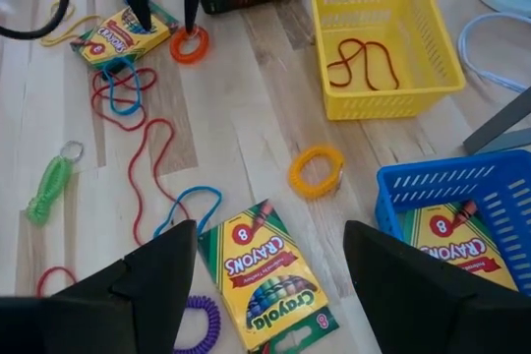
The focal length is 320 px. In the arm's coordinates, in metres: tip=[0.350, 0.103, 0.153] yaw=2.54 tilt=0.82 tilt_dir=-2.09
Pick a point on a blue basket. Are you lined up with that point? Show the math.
Blue basket: at (501, 180)
Spot straight below the gripper: (270, 289)
Error right in the picture ≈ 0.178 m
Error up in the picture ≈ 0.075 m
Picture right, in the arm's axes = (cos(yaw), sin(yaw)) = (cos(2.54), sin(2.54)) = (-0.824, 0.566)
Picture up, in the arm's axes = (-sin(yaw), cos(yaw)) = (-0.566, -0.824)
Move = error right × picture right + error up × picture up = 0.178 × (-0.824, 0.566) + 0.075 × (-0.566, -0.824) = (-0.189, 0.039) m
Target = tip + move = (0.350, 0.103) + (-0.189, 0.039) = (0.161, 0.142) m
Length of the move = √((-0.189)² + 0.039²) = 0.193 m
Lined up (within 0.02 m)? 0.193 ≥ 0.02, so no
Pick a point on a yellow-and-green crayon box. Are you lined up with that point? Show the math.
Yellow-and-green crayon box: at (273, 294)
Spot straight below the gripper: (270, 289)
Error right in the picture ≈ 0.002 m
Error up in the picture ≈ -0.003 m
Picture right, in the arm's axes = (cos(yaw), sin(yaw)) = (cos(2.54), sin(2.54)) = (-0.824, 0.566)
Picture up, in the arm's axes = (-sin(yaw), cos(yaw)) = (-0.566, -0.824)
Move = error right × picture right + error up × picture up = 0.002 × (-0.824, 0.566) + (-0.003) × (-0.566, -0.824) = (0.000, 0.004) m
Target = tip + move = (0.350, 0.103) + (0.000, 0.004) = (0.350, 0.107) m
Length of the move = √(0.000² + 0.004²) = 0.004 m
Lined up (within 0.02 m)? 0.004 < 0.02, so yes
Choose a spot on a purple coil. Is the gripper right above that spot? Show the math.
Purple coil: at (199, 303)
Spot straight below the gripper: (270, 289)
Error right in the picture ≈ -0.058 m
Error up in the picture ≈ -0.009 m
Picture right, in the arm's axes = (cos(yaw), sin(yaw)) = (cos(2.54), sin(2.54)) = (-0.824, 0.566)
Picture up, in the arm's axes = (-sin(yaw), cos(yaw)) = (-0.566, -0.824)
Move = error right × picture right + error up × picture up = -0.058 × (-0.824, 0.566) + (-0.009) × (-0.566, -0.824) = (0.053, -0.025) m
Target = tip + move = (0.350, 0.103) + (0.053, -0.025) = (0.403, 0.078) m
Length of the move = √(0.053² + (-0.025)²) = 0.059 m
Lined up (within 0.02 m)? 0.059 ≥ 0.02, so no
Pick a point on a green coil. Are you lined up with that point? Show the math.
Green coil: at (57, 173)
Spot straight below the gripper: (270, 289)
Error right in the picture ≈ -0.205 m
Error up in the picture ≈ 0.109 m
Picture right, in the arm's axes = (cos(yaw), sin(yaw)) = (cos(2.54), sin(2.54)) = (-0.824, 0.566)
Picture up, in the arm's axes = (-sin(yaw), cos(yaw)) = (-0.566, -0.824)
Move = error right × picture right + error up × picture up = -0.205 × (-0.824, 0.566) + 0.109 × (-0.566, -0.824) = (0.107, -0.206) m
Target = tip + move = (0.350, 0.103) + (0.107, -0.206) = (0.457, -0.103) m
Length of the move = √(0.107² + (-0.206)²) = 0.232 m
Lined up (within 0.02 m)? 0.232 ≥ 0.02, so no
